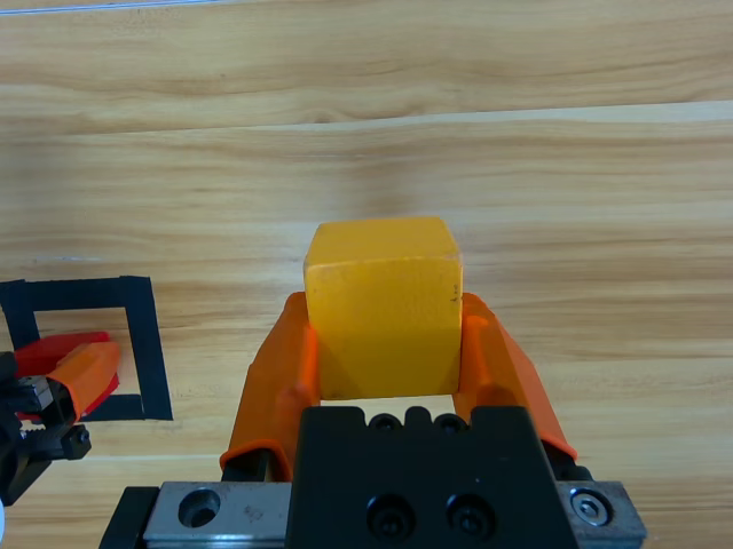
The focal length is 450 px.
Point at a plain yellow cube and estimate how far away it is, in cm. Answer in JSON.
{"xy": [383, 277], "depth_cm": 11.5}
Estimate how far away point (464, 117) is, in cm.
25.5
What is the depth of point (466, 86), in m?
0.251
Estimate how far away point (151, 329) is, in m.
0.292
